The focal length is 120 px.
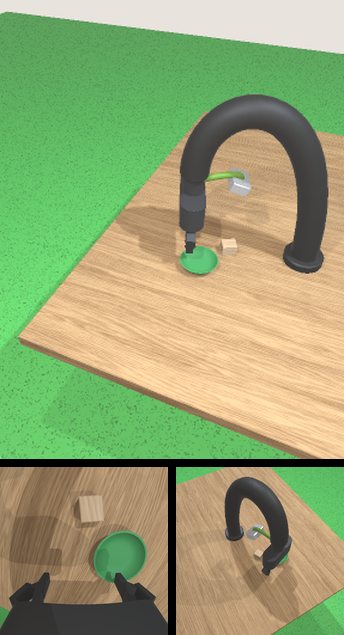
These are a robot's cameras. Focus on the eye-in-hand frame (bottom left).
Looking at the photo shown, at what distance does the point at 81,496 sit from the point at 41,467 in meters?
0.086

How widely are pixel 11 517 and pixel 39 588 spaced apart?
0.431 ft

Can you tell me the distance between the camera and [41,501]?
0.159 metres

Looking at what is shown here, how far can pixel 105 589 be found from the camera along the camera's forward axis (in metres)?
0.217

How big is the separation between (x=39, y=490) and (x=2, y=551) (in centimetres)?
13.1

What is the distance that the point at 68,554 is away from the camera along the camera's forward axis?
0.190 m

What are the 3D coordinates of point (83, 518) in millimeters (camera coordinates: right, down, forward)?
(-1, -41, 144)

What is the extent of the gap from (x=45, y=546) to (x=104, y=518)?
0.340 ft

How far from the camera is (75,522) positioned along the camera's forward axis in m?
0.172

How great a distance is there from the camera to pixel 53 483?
15.0 centimetres

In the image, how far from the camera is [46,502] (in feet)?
0.524

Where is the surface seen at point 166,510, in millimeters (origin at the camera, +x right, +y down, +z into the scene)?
(148, -71, 165)

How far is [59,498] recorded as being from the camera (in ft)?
0.521

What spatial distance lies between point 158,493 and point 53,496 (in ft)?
0.563

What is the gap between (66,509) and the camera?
165 mm

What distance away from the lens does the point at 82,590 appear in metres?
0.216

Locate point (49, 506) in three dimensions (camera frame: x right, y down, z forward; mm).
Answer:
(-51, -68, 162)

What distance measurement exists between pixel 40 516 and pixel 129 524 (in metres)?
0.138
